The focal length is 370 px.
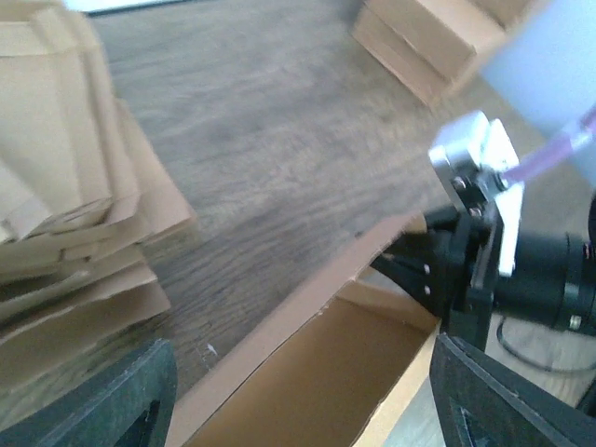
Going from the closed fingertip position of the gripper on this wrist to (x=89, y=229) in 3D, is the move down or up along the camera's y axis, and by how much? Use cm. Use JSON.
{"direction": "up", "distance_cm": 3.2}

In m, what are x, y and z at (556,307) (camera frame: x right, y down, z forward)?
(0.141, 0.045, 0.200)

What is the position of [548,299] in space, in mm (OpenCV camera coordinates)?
(137, 41, 201)

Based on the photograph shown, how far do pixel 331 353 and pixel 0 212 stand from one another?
26.7cm

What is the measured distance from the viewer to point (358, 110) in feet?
1.67

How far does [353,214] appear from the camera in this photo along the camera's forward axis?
42.7 cm

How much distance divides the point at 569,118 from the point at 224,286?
0.62 m

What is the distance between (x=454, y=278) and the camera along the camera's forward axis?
0.22m

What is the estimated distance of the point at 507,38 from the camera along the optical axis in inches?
20.76

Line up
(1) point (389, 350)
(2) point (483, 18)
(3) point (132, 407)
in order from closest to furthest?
(3) point (132, 407) → (1) point (389, 350) → (2) point (483, 18)

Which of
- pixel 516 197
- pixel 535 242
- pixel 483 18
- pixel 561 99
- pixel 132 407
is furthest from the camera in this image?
pixel 561 99

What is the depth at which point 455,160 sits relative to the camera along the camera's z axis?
18.2 cm

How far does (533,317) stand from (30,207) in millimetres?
347

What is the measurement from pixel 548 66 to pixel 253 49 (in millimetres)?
479

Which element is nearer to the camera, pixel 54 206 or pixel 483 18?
pixel 54 206

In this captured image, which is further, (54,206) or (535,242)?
(54,206)

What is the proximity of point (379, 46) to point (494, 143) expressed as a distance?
17.49 inches

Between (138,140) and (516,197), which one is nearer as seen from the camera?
(516,197)

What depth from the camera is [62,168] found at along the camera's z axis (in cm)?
34.0

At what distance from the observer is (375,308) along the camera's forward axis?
30.1 centimetres

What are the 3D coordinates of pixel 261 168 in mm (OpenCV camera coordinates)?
(-47, -68, 423)

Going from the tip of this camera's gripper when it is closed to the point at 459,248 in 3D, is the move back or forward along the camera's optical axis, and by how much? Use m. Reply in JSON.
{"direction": "forward", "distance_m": 0.121}

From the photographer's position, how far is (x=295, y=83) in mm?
504

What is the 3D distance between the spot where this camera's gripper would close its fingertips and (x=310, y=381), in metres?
0.19

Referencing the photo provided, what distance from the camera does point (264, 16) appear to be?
55.5 cm

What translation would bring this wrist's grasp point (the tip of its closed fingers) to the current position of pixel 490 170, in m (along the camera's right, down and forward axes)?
(0.092, -0.062, 0.083)

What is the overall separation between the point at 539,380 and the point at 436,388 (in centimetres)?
39.4
